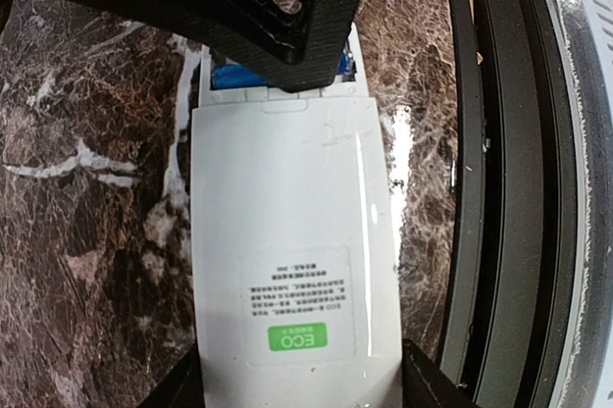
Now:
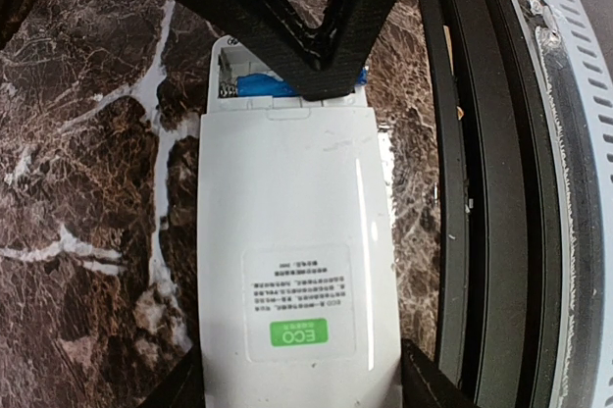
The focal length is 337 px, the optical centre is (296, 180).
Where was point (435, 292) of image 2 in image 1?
[451, 222]
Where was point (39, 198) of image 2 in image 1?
[60, 116]
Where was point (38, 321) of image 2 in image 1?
[46, 237]
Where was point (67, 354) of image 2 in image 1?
[71, 271]
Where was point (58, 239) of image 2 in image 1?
[75, 154]
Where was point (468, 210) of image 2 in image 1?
[485, 149]
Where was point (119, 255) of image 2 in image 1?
[135, 167]
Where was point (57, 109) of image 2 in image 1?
[85, 35]
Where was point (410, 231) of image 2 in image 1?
[427, 158]
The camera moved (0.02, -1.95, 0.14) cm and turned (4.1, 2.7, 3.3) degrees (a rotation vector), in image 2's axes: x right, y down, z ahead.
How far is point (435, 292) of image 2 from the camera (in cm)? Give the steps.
Same point in image 1: (451, 222)
Lens distortion: too large to triangulate
Estimated depth ≈ 10.4 cm
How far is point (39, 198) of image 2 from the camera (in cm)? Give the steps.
Same point in image 1: (60, 116)
Lens distortion: too large to triangulate
Estimated depth ≈ 10.7 cm
